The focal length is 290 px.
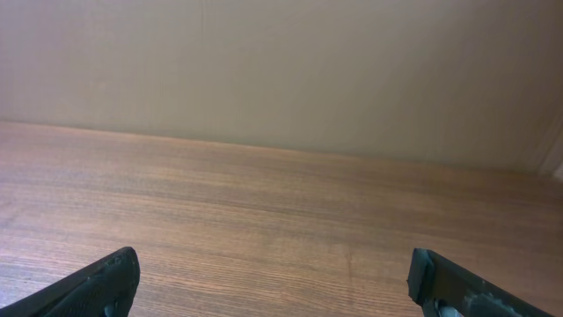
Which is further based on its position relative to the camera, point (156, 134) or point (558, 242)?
point (156, 134)

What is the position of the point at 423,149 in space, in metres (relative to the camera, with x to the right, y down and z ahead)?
(0.320, -0.019, 0.627)

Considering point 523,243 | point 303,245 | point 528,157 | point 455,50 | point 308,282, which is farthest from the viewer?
point 528,157

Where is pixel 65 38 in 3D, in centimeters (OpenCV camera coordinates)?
(-45.0, -25.2, 59.7)

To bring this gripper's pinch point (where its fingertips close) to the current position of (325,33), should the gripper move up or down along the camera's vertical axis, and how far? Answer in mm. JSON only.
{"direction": "up", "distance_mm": 273}

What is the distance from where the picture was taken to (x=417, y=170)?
58.7 centimetres

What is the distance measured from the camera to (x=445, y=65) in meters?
0.550

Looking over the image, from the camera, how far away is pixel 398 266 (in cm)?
34.6

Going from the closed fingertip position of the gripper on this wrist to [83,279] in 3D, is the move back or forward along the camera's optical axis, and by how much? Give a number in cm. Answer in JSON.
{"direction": "back", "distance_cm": 2.6}

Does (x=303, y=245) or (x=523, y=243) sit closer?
(x=303, y=245)

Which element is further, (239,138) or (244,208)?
(239,138)

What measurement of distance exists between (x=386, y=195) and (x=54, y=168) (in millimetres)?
584

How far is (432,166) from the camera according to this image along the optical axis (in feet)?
2.002

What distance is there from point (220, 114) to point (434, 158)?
0.488 m

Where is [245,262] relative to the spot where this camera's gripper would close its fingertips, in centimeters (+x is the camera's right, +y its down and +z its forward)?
(-3.8, 8.8, 24.0)

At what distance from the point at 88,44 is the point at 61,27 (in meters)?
0.060

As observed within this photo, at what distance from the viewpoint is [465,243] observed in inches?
15.42

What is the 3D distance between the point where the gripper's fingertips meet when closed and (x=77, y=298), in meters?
0.055

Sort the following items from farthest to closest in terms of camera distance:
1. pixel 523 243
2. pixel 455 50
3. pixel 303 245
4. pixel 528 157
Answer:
pixel 528 157 > pixel 455 50 > pixel 523 243 > pixel 303 245

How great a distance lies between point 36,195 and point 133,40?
0.344 metres

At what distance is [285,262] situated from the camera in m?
0.340

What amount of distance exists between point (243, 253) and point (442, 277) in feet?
0.971

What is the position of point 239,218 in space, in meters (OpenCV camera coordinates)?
(-0.056, 0.087, 0.409)

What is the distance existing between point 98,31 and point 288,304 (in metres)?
0.634

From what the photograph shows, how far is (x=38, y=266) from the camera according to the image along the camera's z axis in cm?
31.0

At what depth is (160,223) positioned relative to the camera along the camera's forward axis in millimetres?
388

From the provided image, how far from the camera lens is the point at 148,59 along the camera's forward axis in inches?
23.65
